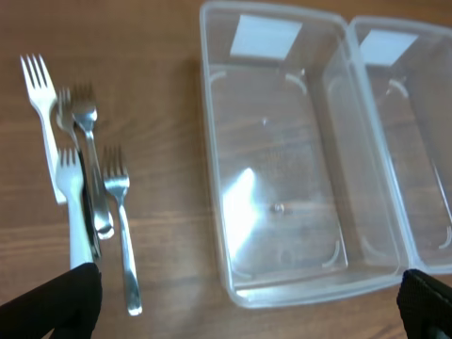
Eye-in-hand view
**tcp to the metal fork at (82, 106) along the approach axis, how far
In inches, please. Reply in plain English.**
Measured along the approach axis, the fingertips are short of the metal fork at (82, 106) by 10.8in.

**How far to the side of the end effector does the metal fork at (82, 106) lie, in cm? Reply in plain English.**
To be in line with the metal fork at (82, 106), the fingertips should slide 19.4cm to the left.

